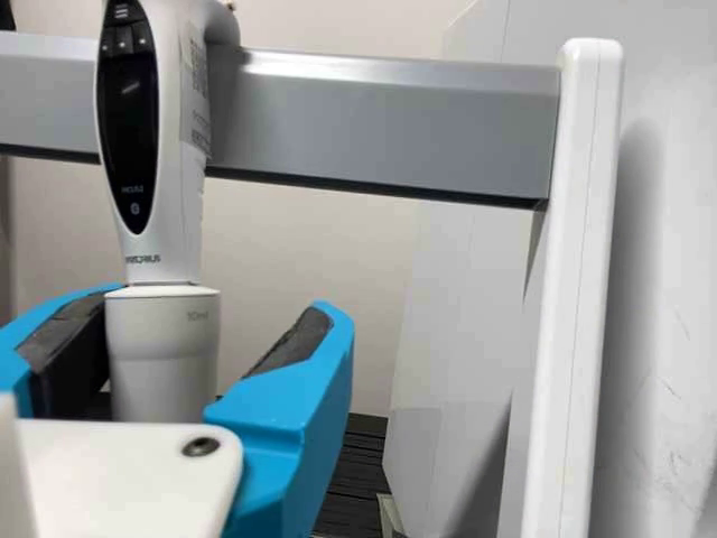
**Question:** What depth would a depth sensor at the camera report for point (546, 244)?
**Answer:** 0.168 m

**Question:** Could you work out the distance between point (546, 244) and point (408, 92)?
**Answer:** 0.074 m

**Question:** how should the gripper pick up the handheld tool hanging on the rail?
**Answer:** Center the padded jaws around its round lower body, close gently, and make sure it's clear of the rail before pulling away.

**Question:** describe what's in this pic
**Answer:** A blue gripper with dark pads is open around the lower part of a white electronic pipette with a black front panel, which hangs by a grey rail with a white end post.

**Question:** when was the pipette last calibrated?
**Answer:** Can't tell from the photo.

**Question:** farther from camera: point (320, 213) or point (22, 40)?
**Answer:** point (320, 213)

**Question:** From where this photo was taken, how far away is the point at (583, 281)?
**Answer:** 0.160 m

